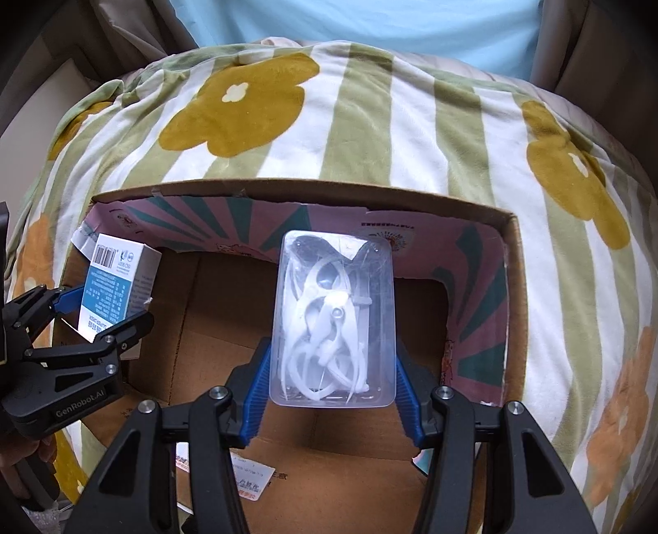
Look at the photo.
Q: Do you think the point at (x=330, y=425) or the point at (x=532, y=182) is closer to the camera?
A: the point at (x=330, y=425)
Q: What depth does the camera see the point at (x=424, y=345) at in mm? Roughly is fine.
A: ~155 millimeters
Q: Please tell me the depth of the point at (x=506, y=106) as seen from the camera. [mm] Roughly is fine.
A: ~226 millimeters
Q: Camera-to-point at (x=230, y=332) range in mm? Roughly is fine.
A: ~174 millimeters
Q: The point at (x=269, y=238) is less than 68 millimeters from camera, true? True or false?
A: false
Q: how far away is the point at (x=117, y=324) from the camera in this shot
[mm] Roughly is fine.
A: ~125 millimeters
